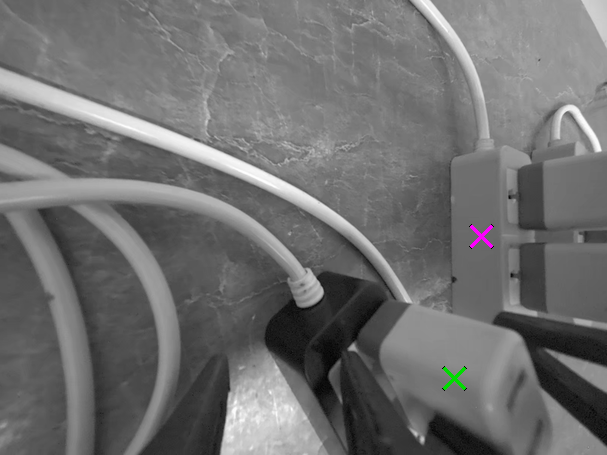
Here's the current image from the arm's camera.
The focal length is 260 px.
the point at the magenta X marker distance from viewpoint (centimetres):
17.1
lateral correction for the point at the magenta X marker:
right
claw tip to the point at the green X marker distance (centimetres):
5.5
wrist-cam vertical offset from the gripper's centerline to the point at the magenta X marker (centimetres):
0.4 up
